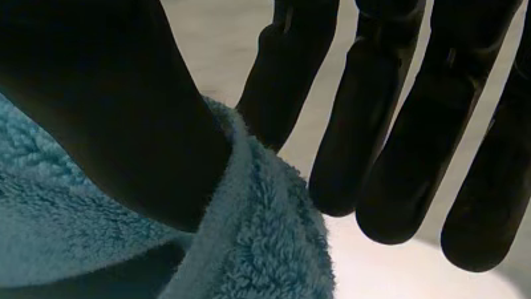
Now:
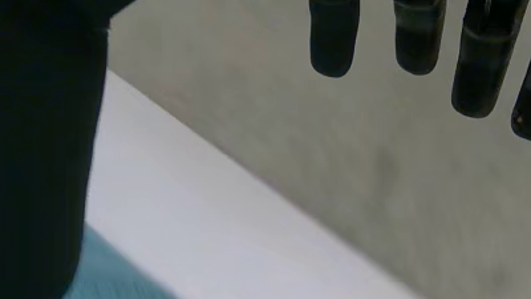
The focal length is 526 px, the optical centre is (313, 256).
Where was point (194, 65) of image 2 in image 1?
out of view
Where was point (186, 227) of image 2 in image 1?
out of view
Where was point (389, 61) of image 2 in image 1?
out of view
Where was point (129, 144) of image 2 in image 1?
out of view
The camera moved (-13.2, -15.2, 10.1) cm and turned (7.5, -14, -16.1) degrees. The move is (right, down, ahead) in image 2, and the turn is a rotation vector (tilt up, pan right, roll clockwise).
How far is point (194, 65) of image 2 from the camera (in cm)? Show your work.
Match in image 1: out of view, so can't triangulate
Depth by eye ≈ 72.3 cm
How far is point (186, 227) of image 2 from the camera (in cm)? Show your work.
Match in image 1: out of view, so can't triangulate
Depth by eye ≈ 49.3 cm
